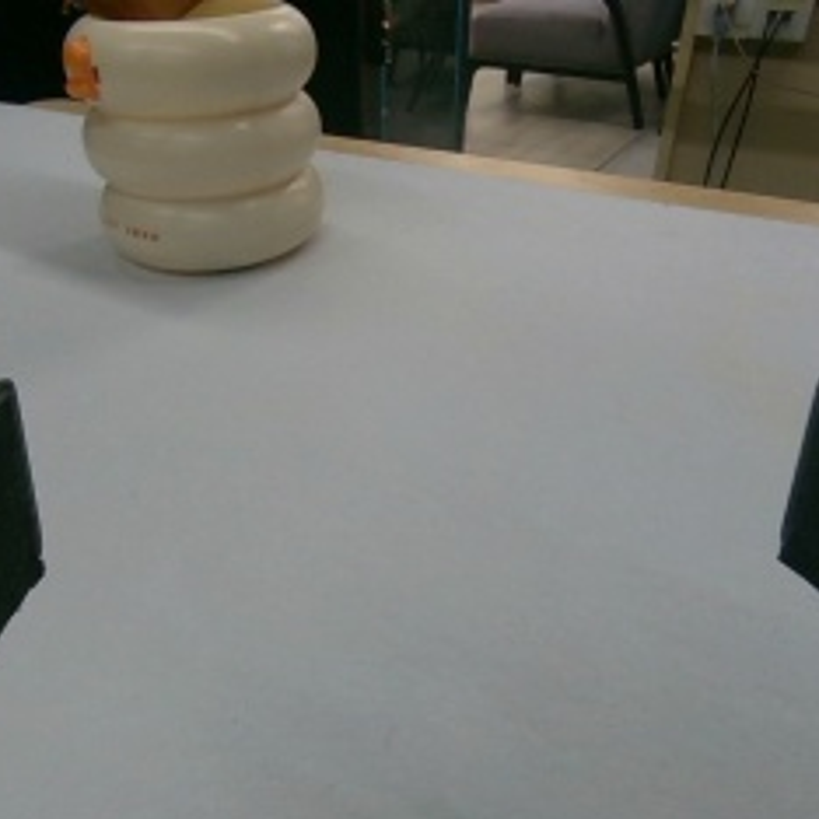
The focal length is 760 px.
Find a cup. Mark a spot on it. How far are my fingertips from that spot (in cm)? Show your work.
Where the fingertips would meet: at (416, 463), depth ≈ 11.2 cm
Cup: at (204, 138), depth ≈ 29.9 cm
Ahead = object depth − fingertip depth = 29.9 − 11.2 = 18.7 cm
Right of the fingertips ≈ -6.8 cm
Down from the fingertips ≈ -11.7 cm
Straight-line distance = √(ahead² + right² + down²) = √(18.7² + (-6.8)² + (-11.7)²) = 23.1 cm
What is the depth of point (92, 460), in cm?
22.9
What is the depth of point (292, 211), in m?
0.333
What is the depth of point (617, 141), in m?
3.025
